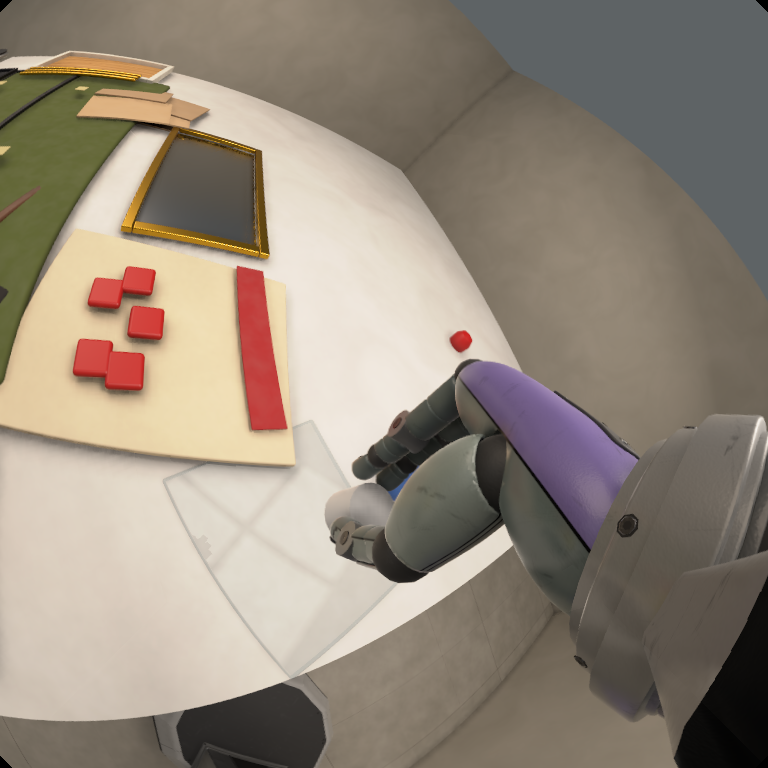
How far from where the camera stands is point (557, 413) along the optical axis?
7.3 cm

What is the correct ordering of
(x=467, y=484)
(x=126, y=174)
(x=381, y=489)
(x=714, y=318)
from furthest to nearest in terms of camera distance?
(x=714, y=318) > (x=126, y=174) > (x=381, y=489) > (x=467, y=484)

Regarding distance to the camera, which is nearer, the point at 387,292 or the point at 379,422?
the point at 379,422

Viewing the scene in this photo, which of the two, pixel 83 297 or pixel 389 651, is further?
pixel 389 651

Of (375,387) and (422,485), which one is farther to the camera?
(375,387)

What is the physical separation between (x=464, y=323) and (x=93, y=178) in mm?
1494

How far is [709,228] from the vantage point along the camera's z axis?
1.24 meters

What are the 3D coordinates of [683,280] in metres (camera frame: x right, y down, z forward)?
(2.083, -0.720, 1.466)

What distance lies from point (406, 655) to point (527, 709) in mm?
823

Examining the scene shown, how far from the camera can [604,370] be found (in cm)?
195.0

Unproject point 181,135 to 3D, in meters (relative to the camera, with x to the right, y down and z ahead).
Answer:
(-0.763, -0.937, 0.784)

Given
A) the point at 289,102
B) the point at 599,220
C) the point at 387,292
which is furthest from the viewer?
the point at 289,102

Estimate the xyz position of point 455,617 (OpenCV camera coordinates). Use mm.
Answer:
(399, 1303, 1439)

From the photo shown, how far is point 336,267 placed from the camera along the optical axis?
3.178 feet

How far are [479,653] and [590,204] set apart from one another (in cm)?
329.9

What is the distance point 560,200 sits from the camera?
214.1 cm

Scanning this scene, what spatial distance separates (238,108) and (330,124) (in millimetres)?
1974

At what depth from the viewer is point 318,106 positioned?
2.42 metres

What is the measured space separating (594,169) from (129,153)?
306.1cm

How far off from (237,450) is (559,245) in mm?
2688

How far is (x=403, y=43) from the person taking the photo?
1902 mm

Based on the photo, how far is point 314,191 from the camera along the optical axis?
3.781ft

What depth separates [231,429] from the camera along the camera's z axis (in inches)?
19.52
